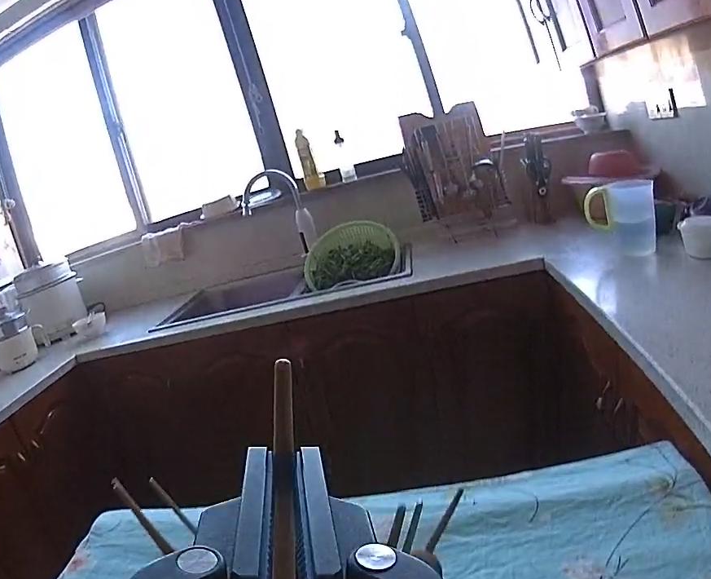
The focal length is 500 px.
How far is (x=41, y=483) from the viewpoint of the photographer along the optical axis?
113.2 centimetres

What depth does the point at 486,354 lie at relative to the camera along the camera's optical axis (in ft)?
4.21

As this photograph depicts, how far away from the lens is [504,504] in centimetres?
49.4

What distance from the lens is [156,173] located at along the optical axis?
6.590ft

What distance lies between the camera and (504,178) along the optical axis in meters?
1.53

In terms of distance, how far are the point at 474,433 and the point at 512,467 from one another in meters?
0.18

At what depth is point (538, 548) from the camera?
424mm

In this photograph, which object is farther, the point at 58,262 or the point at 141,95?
the point at 141,95

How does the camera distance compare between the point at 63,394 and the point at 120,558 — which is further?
the point at 63,394

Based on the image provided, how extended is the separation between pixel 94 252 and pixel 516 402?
6.002 ft

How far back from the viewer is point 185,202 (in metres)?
2.03

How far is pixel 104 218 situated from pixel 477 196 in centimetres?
160.5

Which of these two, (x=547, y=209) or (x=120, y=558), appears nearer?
(x=120, y=558)

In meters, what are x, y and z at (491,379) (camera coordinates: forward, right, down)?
(1.302, 0.370, 0.234)

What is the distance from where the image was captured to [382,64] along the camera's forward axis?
5.896 ft

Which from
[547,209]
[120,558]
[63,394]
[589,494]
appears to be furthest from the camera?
[547,209]

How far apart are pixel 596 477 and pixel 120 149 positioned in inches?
83.48

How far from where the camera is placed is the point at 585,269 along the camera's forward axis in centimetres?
103.6

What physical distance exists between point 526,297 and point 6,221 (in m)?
2.27

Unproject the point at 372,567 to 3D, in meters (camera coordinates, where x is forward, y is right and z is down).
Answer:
(0.073, 0.004, 0.045)

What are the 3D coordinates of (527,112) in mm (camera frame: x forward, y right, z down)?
(1766, 674, -678)

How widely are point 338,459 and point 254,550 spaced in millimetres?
1417

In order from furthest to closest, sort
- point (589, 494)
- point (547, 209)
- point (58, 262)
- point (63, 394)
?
point (58, 262)
point (547, 209)
point (63, 394)
point (589, 494)
